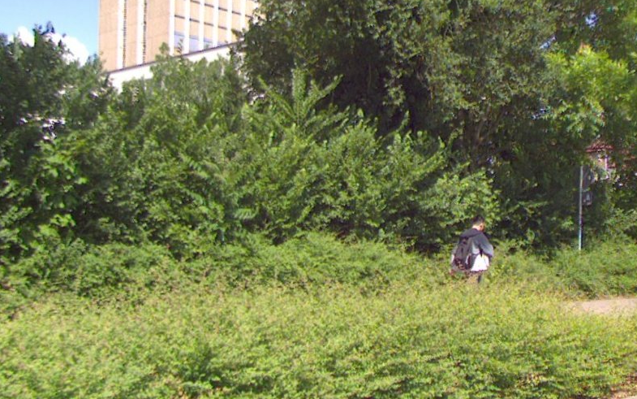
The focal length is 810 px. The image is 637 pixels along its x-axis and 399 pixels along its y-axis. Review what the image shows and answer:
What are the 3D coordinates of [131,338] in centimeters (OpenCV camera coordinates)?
(-122, 87, 522)

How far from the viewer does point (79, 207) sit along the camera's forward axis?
1273 centimetres

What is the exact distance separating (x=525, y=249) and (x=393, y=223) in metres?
3.49

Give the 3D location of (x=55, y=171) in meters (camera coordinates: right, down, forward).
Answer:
(-3.94, -0.40, 12.16)

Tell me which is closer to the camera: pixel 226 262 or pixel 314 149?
pixel 226 262

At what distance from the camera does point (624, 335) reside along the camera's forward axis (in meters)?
8.20

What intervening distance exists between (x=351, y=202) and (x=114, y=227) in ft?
16.4

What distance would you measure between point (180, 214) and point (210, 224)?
513 mm

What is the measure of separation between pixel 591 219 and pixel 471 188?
17.3 ft

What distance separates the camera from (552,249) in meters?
19.3

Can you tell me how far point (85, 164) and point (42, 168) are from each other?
109 cm

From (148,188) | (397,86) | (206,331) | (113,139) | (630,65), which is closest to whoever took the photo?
(206,331)

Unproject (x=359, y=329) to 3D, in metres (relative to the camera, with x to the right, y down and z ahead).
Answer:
(0.29, 0.87, 5.58)

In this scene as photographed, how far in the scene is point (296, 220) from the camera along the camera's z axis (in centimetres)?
1401

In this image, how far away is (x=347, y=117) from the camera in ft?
55.7

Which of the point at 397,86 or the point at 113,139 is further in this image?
the point at 397,86

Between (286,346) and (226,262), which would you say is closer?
(286,346)

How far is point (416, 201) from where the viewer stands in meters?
15.6

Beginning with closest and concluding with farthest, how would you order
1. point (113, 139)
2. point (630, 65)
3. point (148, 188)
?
point (630, 65) < point (113, 139) < point (148, 188)

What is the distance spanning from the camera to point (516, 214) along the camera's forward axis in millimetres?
19344

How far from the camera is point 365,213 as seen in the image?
1497 centimetres

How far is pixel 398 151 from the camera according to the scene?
51.2ft

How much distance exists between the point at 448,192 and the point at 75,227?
8.03m
